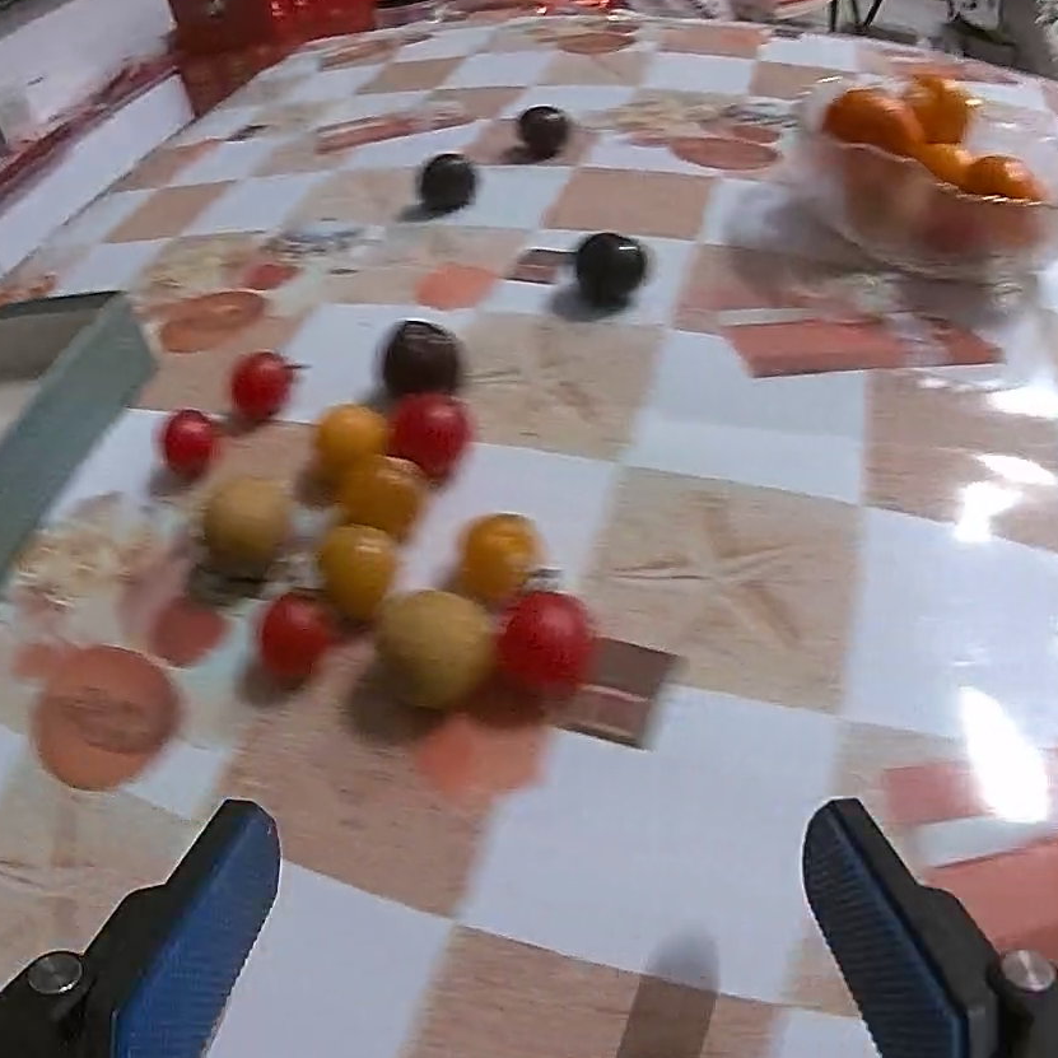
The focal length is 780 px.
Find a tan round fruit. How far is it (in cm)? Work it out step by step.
Position in the image: (433, 641)
Endpoints: (434, 591), (434, 708)
Size in pixels = 708 - 591 = 117 px
Actual size ≈ 2.5 cm
Depth = focal length · actual size / size in pixels = 780 · 2.5 / 117 = 16.7 cm
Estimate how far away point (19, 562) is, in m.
0.219
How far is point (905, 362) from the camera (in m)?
0.222
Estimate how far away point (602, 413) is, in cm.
22.1
